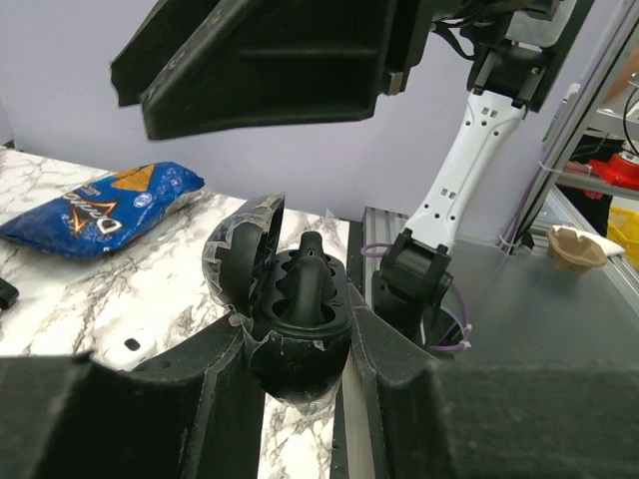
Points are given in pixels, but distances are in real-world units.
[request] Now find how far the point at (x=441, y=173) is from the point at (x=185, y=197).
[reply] 42.7 cm
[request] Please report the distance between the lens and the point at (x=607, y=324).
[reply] 66.3 cm
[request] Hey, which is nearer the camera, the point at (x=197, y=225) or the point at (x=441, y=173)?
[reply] the point at (x=441, y=173)
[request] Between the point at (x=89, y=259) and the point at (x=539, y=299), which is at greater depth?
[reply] the point at (x=539, y=299)
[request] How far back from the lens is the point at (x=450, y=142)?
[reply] 71.6 cm
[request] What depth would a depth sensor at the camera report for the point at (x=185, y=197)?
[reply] 66.7 cm
